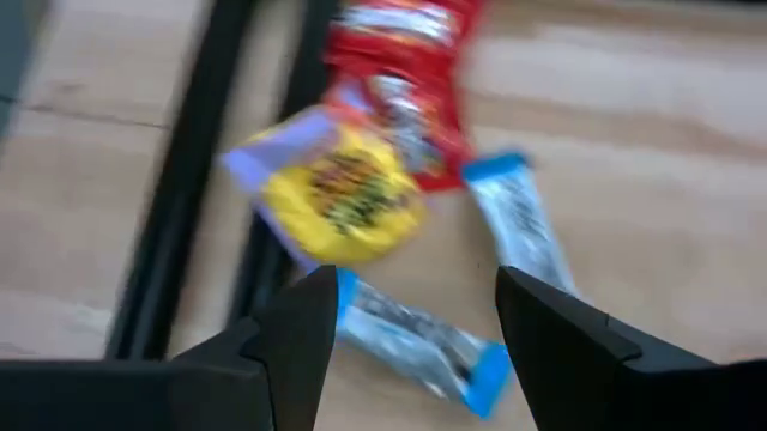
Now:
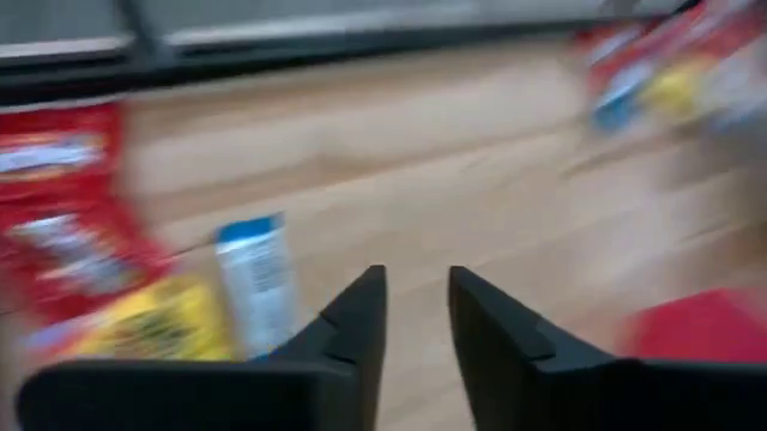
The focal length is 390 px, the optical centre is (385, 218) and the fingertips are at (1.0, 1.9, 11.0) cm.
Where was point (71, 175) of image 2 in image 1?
[424, 46]
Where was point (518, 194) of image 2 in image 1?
out of view
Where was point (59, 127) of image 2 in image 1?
out of view
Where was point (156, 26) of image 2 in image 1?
out of view
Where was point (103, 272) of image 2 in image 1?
[417, 148]
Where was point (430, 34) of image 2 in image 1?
out of view
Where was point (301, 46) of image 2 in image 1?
out of view
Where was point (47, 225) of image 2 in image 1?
[393, 85]
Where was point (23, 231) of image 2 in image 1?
[380, 83]
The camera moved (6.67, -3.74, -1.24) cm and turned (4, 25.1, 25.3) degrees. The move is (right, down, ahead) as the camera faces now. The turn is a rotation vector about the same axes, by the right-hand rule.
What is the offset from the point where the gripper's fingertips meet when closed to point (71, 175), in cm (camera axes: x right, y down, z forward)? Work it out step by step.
Same point in image 1: (424, 46)
Lens distortion: small
With the camera's turn undone = (424, 46) rotated by (-4, -25.1, -25.3) degrees = (175, 101)
Disparity in x = 175 - 71 = 104 px
Pixels from centre = 175 - 385 = -210 px
Depth = (focal length * move right - pixels from centre * move ahead) / disparity = (390 * 6.67 - (-210) * (-1.24)) / 104 = (2601.3 - 260.4) / 104 = 2340.9 / 104 = 22.5 cm
Right of the camera: about -18.4 cm
Down from the camera: about -2.6 cm
From the fingertips = (right, down, depth) - fingertips = (-18.4, -2.6, 22.5) - (1.0, 1.9, 11.0) = (-19.4, -4.5, 11.5) cm
Would the fingertips close on that exact spot? no
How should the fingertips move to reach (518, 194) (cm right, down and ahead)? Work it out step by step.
Same point in image 1: out of view, so can't triangulate
Estimated depth: about 30.3 cm
Right of the camera = (x - centre x) * depth / focal length = (518 - 385) * 30.3 / 390 = 10.3 cm
Down from the camera = (y - centre y) * depth / focal length = (194 - 218) * 30.3 / 390 = -1.9 cm
From the fingertips = (right, down, depth) - fingertips = (10.3, -1.9, 30.3) - (1.0, 1.9, 11.0) = (9.3, -3.8, 19.3) cm
Would the fingertips close on that exact spot? no
